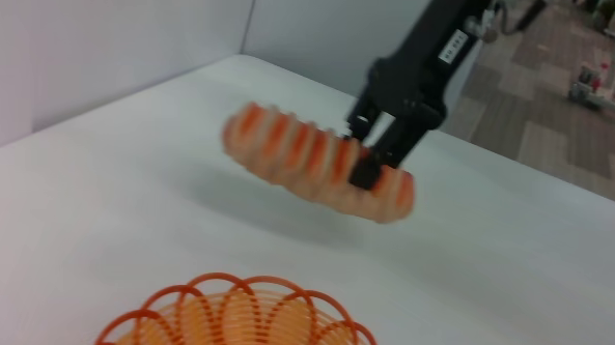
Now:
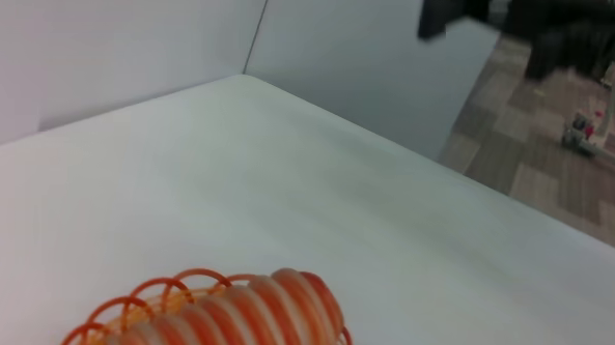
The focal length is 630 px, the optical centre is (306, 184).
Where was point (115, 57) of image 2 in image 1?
[106, 48]
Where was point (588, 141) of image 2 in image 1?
[595, 94]
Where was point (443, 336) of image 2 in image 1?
[468, 322]
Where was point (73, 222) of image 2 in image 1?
[73, 229]
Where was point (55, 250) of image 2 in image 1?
[56, 261]
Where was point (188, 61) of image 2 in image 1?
[182, 46]
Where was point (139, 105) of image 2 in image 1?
[135, 96]
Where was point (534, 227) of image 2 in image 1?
[553, 195]
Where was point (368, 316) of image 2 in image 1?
[389, 307]
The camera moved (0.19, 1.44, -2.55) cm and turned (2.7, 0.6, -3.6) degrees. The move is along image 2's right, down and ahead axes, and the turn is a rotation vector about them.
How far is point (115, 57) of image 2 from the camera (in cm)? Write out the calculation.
Match in image 1: (106, 48)
Lens distortion: small
Without the rotation = (106, 48) rotated by (-2.7, -0.6, 3.6) degrees = (109, 66)
Shift in y = 66 - 57 = 9 px, too small to triangulate
Depth by eye ≈ 60.7 cm
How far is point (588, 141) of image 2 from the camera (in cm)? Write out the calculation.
Match in image 1: (595, 94)
Lens distortion: small
Without the rotation = (595, 94) rotated by (-2.7, -0.6, 3.6) degrees = (590, 142)
Shift in x = 590 - 588 = 2 px, too small to triangulate
Depth by eye ≈ 387.4 cm
